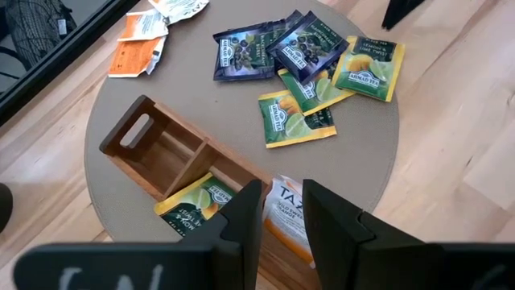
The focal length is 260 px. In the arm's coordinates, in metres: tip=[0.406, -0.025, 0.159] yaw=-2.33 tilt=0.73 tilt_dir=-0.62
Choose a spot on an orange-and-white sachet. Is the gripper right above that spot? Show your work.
Orange-and-white sachet: pixel (283, 211)
Spot straight below the gripper: (289, 218)
Gap right in the image ≈ -0.004 m
Gap up in the image ≈ 0.006 m
Image right, in the arm's axes = (cos(yaw), sin(yaw)) = (cos(-2.33), sin(-2.33)) = (-0.688, -0.725)
Image up, in the arm's axes = (-sin(yaw), cos(yaw)) = (0.725, -0.688)
Move = gap right × image right + gap up × image up = -0.004 × (-0.688, -0.725) + 0.006 × (0.725, -0.688) = (0.007, -0.001) m
New position = tip + move = (0.406, -0.025) + (0.007, -0.001) = (0.413, -0.026) m
Length of the move = √(0.007² + (-0.001)²) = 0.007 m
Lined up (within 0.02 m)? 0.007 < 0.02, so yes
